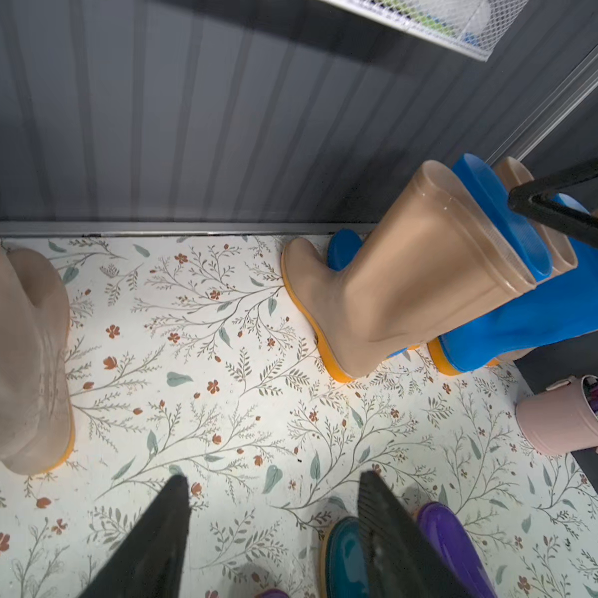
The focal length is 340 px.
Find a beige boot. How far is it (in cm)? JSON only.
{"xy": [436, 268], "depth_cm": 35.8}
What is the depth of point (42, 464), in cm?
29.3
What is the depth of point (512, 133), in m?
0.661
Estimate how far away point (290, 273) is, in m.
0.541
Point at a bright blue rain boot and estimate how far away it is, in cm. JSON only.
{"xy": [595, 295], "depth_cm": 39.9}
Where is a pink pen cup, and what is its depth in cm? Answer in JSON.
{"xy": [558, 422], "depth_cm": 52.9}
